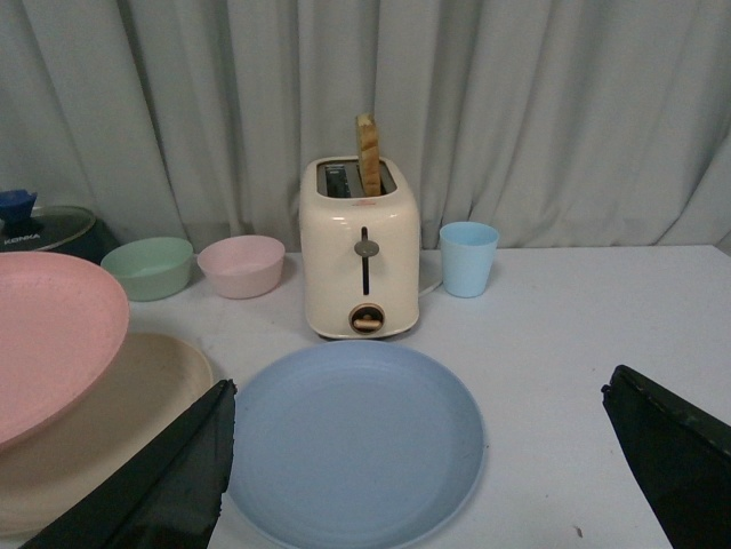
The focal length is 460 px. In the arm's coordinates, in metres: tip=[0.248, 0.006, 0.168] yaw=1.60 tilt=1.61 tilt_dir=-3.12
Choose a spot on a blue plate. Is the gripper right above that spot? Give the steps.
Blue plate: at (355, 439)
Spot straight below the gripper: below the image
Gap right in the image: about -0.021 m
Gap up in the image: about 0.214 m
Image right, in the arm's axes = (cos(yaw), sin(yaw)) = (cos(1.60), sin(1.60)) = (-0.029, 1.000)
Image up, in the arm's axes = (-sin(yaw), cos(yaw)) = (-1.000, -0.029)
Move = gap right * image right + gap up * image up = -0.021 * (-0.029, 1.000) + 0.214 * (-1.000, -0.029) = (-0.213, -0.027) m
Goal = tip + move = (0.248, 0.006) + (-0.213, -0.027) = (0.035, -0.021) m
Length of the move = sqrt((-0.213)^2 + (-0.027)^2) = 0.215 m
Lined up (within 0.02 m)? 0.215 >= 0.02, so no
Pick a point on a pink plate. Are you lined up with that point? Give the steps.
Pink plate: at (51, 336)
Spot straight below the gripper: below the image
Gap right in the image: about -0.288 m
Gap up in the image: about 0.253 m
Image right, in the arm's axes = (cos(yaw), sin(yaw)) = (cos(1.60), sin(1.60)) = (-0.029, 1.000)
Image up, in the arm's axes = (-sin(yaw), cos(yaw)) = (-1.000, -0.029)
Move = gap right * image right + gap up * image up = -0.288 * (-0.029, 1.000) + 0.253 * (-1.000, -0.029) = (-0.245, -0.295) m
Goal = tip + move = (0.248, 0.006) + (-0.245, -0.295) = (0.003, -0.289) m
Length of the move = sqrt((-0.245)^2 + (-0.295)^2) = 0.383 m
Lined up (within 0.02 m)? 0.383 >= 0.02, so no
